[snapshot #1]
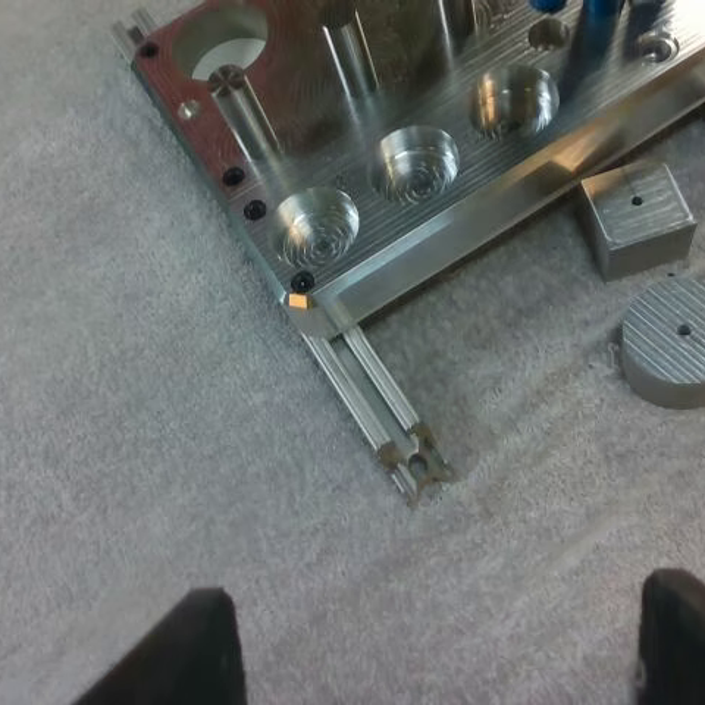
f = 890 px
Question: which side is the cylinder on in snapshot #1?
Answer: left

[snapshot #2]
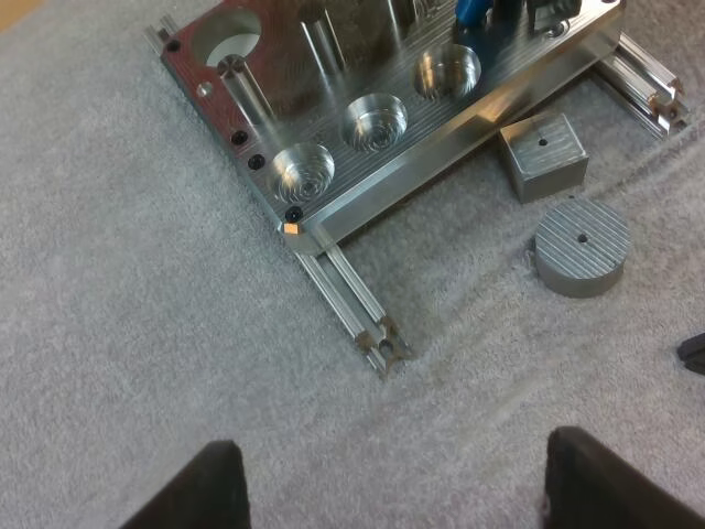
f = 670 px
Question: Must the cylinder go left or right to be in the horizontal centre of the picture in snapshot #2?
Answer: right

